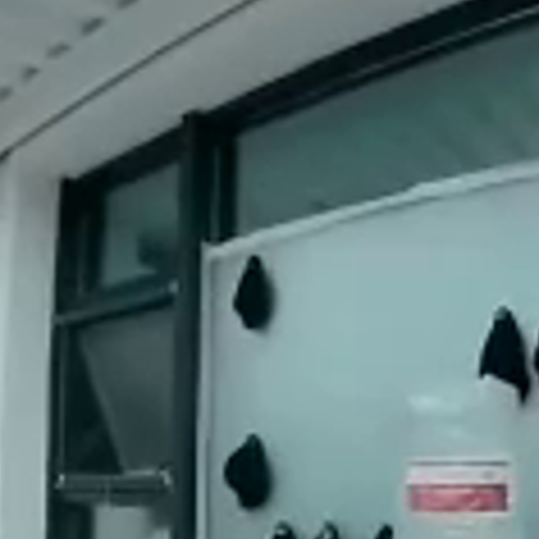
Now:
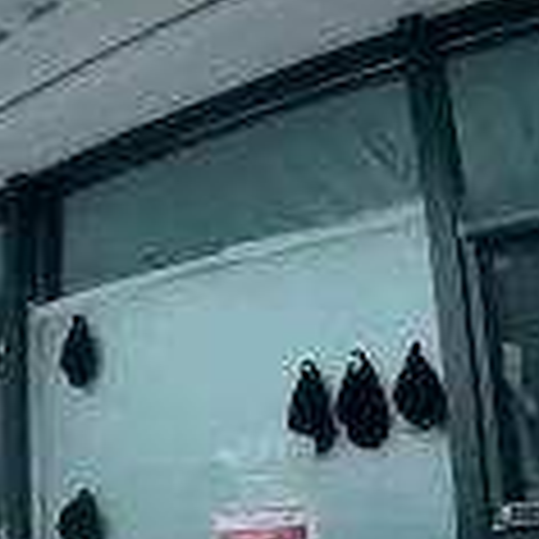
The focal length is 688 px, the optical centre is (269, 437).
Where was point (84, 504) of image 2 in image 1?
[252, 450]
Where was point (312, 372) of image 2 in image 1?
[508, 320]
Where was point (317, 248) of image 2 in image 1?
[506, 190]
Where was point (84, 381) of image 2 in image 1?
[258, 324]
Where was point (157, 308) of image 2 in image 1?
[336, 250]
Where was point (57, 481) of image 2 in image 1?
[224, 426]
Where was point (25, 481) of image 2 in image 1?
[191, 424]
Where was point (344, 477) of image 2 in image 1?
out of view
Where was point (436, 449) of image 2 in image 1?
out of view
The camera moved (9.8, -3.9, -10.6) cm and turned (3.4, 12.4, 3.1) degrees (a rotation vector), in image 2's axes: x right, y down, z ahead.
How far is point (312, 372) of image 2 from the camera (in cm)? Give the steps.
In image 1: (508, 320)
Lens distortion: too large to triangulate
Depth by eye: about 208.1 cm
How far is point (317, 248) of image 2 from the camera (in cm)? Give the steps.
In image 1: (506, 190)
Lens distortion: too large to triangulate
Depth by eye: about 214.5 cm
